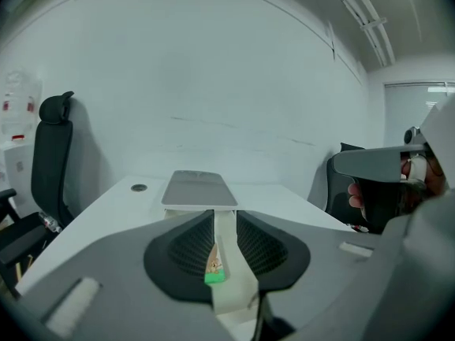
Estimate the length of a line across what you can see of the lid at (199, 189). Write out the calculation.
Actual size: about 19.5 cm
Opposite edges: (167, 187), (230, 191)
Size in the image = sqrt((230 - 167)^2 + (191 - 187)^2) = 63 px
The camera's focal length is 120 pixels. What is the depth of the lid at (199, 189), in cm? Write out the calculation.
Distance from the camera = focal length * actual size / size in the image = 120 * 19.5 / 63 = 37.1 cm
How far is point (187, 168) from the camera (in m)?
0.583
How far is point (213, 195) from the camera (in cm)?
33.1
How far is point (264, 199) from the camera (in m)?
0.521
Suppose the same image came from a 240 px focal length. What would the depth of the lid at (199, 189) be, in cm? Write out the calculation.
Distance from the camera = focal length * actual size / size in the image = 240 * 19.5 / 63 = 74.3 cm
